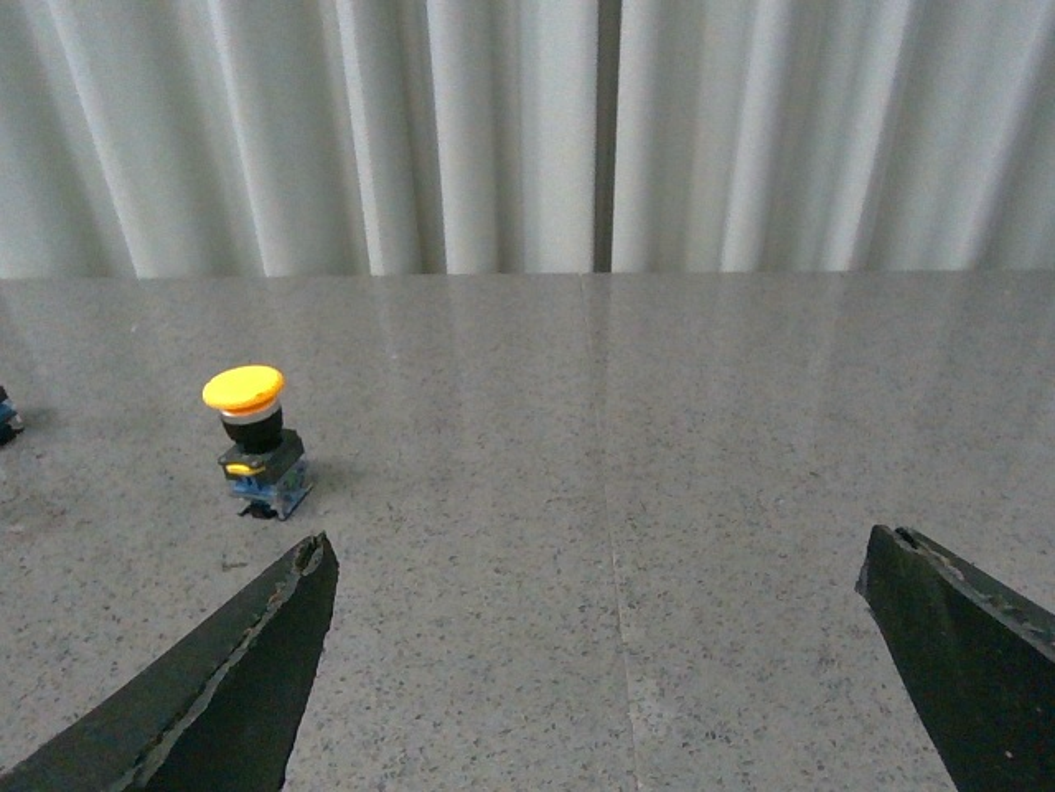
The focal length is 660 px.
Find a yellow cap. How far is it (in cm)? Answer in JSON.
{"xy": [243, 388], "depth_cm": 32.5}
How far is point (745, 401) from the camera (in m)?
0.460
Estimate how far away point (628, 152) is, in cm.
65.1
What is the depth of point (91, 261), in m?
0.747
